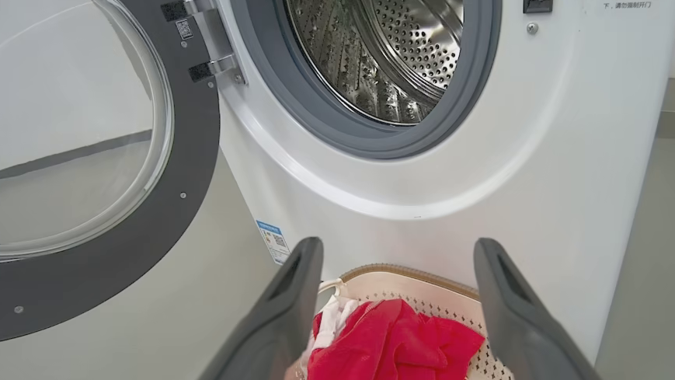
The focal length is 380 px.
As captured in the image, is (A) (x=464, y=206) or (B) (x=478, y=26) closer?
(B) (x=478, y=26)

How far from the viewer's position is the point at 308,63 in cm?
59.8

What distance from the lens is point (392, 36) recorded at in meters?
0.81

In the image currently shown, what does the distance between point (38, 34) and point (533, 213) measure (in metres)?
0.56

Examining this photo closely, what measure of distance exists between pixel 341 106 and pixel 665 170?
807 millimetres

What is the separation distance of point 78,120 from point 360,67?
1.605ft

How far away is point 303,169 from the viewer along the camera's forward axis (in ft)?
1.96

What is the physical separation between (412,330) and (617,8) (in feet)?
1.26

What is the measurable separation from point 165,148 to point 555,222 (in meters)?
0.48

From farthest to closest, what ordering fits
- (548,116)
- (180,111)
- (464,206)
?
(180,111) > (464,206) > (548,116)

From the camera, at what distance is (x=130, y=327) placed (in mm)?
807

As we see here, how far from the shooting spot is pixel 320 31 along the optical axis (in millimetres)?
752

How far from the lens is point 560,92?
1.003 feet

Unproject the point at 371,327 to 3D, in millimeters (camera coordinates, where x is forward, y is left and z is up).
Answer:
(413, -37, -152)

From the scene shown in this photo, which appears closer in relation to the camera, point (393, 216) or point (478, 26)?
point (478, 26)

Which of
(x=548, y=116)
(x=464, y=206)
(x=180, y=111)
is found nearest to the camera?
(x=548, y=116)

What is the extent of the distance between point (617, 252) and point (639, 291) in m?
0.34

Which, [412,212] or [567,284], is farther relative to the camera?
[412,212]

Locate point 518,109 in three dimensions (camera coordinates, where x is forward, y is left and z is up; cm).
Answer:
(34.7, -16.9, 7.5)

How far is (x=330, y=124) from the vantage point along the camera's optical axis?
1.759 feet

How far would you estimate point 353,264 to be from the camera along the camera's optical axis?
24.93 inches

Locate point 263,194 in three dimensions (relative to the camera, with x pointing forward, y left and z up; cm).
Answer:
(68.6, 12.7, -0.9)

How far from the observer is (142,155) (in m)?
0.53
